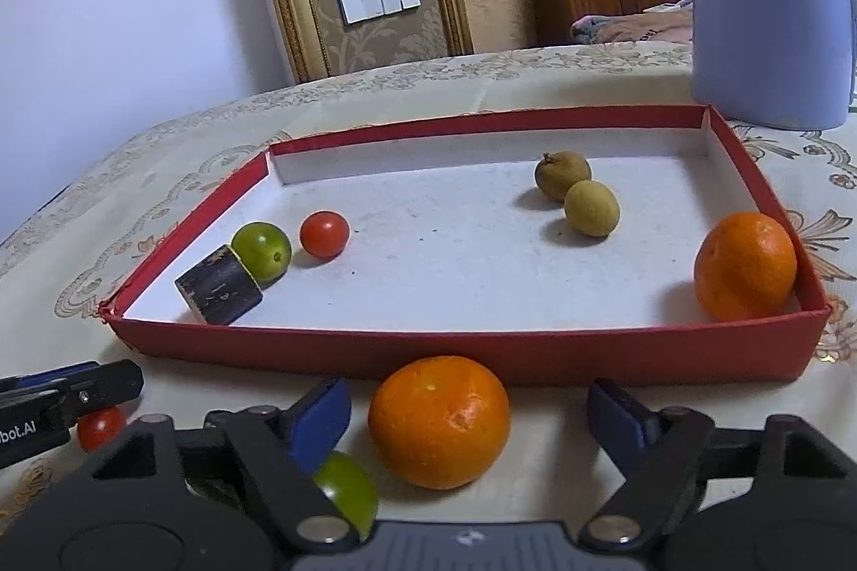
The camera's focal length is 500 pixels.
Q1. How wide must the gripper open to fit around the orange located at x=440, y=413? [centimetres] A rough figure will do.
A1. 4 cm

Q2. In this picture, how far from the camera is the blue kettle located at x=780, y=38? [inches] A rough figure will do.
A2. 11 in

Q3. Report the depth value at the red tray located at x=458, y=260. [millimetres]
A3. 248 mm

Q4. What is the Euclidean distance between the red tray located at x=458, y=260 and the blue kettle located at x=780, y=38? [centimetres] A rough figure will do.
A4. 30 cm

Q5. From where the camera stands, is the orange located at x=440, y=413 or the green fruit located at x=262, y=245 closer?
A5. the orange

